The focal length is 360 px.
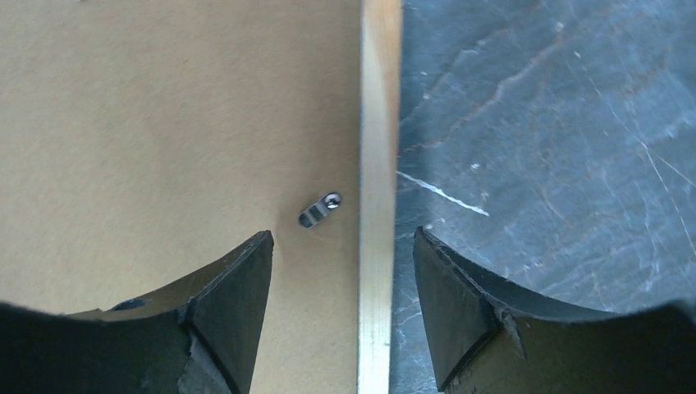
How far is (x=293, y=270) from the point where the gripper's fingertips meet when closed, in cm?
3.8

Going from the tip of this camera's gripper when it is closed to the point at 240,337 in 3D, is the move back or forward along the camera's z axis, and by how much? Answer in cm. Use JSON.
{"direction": "back", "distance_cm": 4.7}

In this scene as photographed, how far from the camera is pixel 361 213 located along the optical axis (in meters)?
0.160

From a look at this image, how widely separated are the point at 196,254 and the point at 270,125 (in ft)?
0.241

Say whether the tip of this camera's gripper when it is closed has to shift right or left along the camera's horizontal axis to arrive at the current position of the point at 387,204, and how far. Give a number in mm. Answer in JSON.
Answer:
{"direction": "right", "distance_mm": 20}

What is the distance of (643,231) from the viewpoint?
0.165 m

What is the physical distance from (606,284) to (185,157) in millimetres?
212

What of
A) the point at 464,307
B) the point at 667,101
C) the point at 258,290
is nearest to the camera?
the point at 464,307

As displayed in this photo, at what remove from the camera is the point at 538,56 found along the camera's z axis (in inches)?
6.07

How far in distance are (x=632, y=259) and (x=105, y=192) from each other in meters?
0.257

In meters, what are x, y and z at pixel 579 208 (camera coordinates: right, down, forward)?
(0.109, 0.005, 0.164)

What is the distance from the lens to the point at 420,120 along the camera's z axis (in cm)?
16.1

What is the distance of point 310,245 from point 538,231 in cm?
10.8

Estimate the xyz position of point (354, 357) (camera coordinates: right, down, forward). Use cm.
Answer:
(0.4, 7.8, 17.4)

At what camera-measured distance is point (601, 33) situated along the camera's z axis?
5.96 inches

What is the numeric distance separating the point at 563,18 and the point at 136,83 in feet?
0.634

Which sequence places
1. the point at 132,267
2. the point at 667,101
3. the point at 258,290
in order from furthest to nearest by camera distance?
the point at 132,267, the point at 667,101, the point at 258,290

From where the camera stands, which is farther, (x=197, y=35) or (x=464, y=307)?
(x=197, y=35)

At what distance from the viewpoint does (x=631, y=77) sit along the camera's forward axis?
0.154 metres

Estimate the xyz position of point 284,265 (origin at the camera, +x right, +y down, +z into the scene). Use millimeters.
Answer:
(-30, 33, 173)

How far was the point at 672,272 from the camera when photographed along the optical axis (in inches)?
6.58

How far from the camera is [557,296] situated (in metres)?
0.172

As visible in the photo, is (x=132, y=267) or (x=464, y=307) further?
(x=132, y=267)

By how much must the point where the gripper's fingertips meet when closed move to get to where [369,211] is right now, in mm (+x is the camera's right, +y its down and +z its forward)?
(12, -11, 10)

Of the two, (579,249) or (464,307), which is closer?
(464,307)

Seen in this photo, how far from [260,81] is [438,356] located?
0.437 feet

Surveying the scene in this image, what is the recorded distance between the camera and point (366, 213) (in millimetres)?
159
